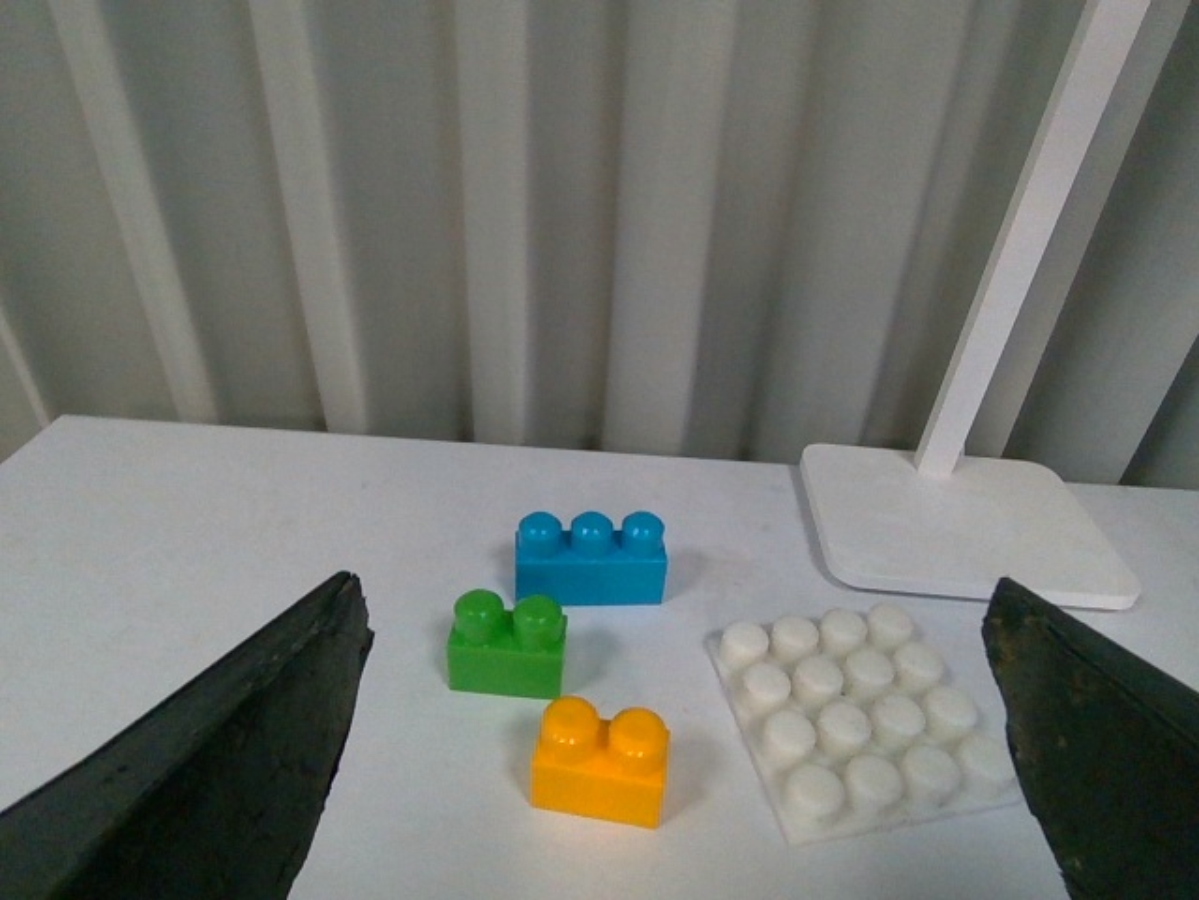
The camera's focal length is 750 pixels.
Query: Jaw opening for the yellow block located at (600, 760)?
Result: 63 mm
